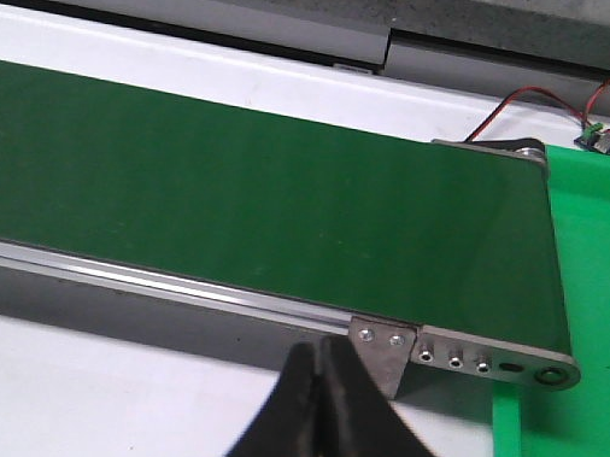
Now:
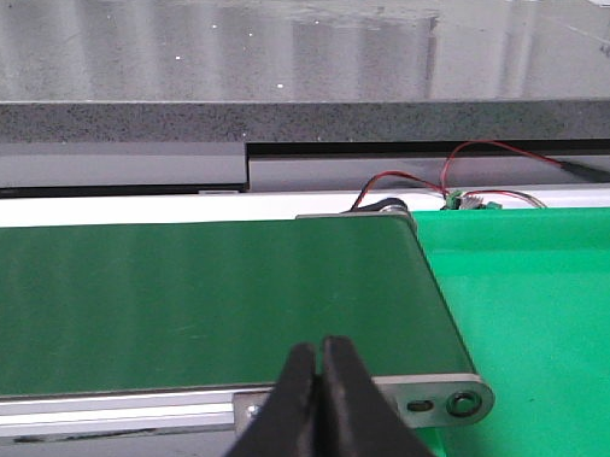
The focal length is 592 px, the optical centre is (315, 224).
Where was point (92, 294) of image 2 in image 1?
[240, 184]
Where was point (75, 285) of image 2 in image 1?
[226, 170]
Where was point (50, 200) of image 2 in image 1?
[194, 44]
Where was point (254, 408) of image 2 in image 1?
[368, 332]
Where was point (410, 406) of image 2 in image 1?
[502, 365]
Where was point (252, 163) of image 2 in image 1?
[393, 46]
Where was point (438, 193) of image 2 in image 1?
[577, 120]
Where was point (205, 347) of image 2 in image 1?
[333, 265]
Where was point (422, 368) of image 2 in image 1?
[523, 335]
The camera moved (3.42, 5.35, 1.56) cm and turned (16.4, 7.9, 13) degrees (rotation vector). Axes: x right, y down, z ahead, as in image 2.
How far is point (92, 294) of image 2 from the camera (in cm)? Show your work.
Match in image 1: (240, 184)
Lens distortion: small
Corrected for the turn = (240, 184) rotated by (-16.4, -7.9, -13) degrees = (164, 385)
Disparity in y = 385 − 294 = 91 px
Pixels from centre = 385 − 224 = 161 px
Depth = (focal length × move down − pixels from centre × move ahead) ÷ disparity = (592 × 5.35 − 161 × 1.56) ÷ 91 = (3167.2 − 251.16) ÷ 91 = 2916.04 ÷ 91 = 32.0 cm
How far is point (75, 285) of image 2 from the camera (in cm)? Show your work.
Match in image 1: (226, 170)
Lens distortion: small
Corrected for the turn = (226, 170) rotated by (-16.4, -7.9, -13) degrees = (147, 373)
Disparity in y = 373 − 285 = 88 px
Pixels from centre = 373 − 224 = 149 px
Depth = (focal length × move down − pixels from centre × move ahead) ÷ disparity = (592 × 5.35 − 149 × 1.56) ÷ 88 = (3167.2 − 232.44) ÷ 88 = 2934.76 ÷ 88 = 33.3 cm
